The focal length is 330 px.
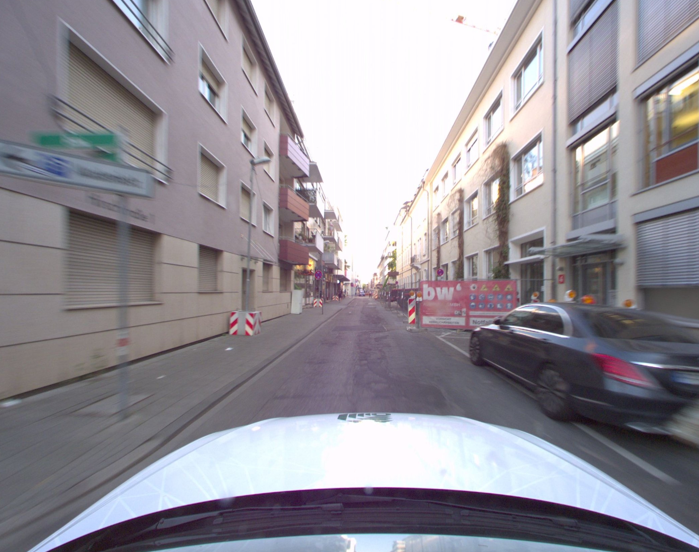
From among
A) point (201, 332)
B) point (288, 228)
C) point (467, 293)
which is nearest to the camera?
point (201, 332)

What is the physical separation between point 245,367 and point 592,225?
35.6ft

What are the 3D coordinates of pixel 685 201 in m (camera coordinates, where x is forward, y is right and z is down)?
(6.87, 7.25, -1.59)

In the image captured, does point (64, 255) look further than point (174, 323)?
No

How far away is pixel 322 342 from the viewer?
10.3 meters

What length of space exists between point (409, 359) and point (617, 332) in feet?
13.8

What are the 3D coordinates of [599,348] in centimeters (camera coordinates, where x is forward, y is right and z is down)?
(339, 269, 77)

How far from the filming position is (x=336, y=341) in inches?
404

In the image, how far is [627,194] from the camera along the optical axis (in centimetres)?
844

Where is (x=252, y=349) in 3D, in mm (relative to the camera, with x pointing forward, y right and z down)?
(8665, -2554, 1951)

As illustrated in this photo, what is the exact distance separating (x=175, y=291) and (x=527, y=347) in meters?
7.72

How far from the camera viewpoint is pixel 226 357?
24.8ft

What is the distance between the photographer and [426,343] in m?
9.54

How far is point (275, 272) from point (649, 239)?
14.4m

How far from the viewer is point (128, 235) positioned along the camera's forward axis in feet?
22.6

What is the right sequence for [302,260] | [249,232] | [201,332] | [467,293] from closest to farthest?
[201,332] → [467,293] → [249,232] → [302,260]

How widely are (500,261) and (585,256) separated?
512 cm

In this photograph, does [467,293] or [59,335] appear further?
[467,293]

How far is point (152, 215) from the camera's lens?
7.29m

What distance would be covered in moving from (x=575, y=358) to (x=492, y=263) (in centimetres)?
1570

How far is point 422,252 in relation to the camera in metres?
39.2

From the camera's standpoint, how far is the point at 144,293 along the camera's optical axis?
7.36 m

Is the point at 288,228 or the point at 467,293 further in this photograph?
the point at 288,228
